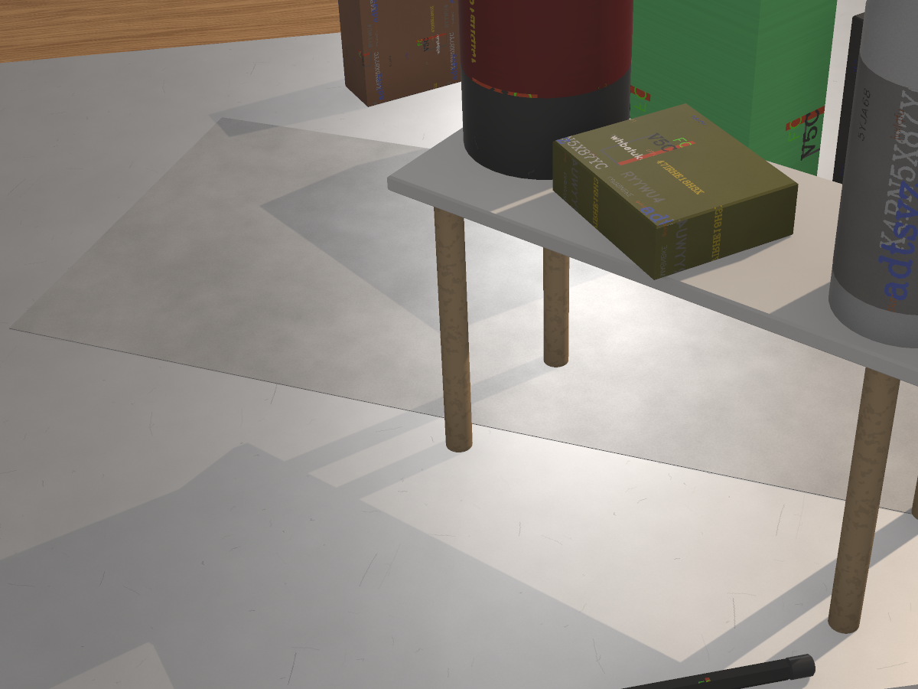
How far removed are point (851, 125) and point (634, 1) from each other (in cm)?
39.3

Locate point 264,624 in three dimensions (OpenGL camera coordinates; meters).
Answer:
(-0.085, -0.122, -0.684)

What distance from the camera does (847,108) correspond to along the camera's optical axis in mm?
915

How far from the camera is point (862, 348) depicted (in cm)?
58.1

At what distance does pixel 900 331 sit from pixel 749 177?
0.097 m

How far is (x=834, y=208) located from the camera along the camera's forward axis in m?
0.661

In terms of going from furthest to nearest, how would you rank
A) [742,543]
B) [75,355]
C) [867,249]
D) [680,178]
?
[75,355]
[742,543]
[680,178]
[867,249]

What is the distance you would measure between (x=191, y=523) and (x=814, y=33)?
0.449m

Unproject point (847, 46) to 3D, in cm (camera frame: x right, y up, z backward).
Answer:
(27.9, 21.4, -112.3)

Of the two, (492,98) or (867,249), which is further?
(492,98)

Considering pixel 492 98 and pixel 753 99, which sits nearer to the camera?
pixel 492 98

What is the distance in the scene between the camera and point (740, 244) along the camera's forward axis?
63.3 cm

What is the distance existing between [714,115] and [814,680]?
0.382 meters

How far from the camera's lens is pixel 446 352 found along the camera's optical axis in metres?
0.738

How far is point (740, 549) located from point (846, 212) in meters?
0.199

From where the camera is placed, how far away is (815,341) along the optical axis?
59.2 cm

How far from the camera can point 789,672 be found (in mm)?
643

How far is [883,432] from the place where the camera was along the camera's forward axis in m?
0.602

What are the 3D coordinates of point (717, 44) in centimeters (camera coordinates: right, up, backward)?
(14.7, 17.1, -88.9)

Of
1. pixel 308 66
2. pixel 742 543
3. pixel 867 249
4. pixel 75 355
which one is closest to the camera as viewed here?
pixel 867 249

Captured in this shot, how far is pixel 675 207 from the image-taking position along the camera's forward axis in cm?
61.7

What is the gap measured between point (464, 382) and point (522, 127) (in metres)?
0.136
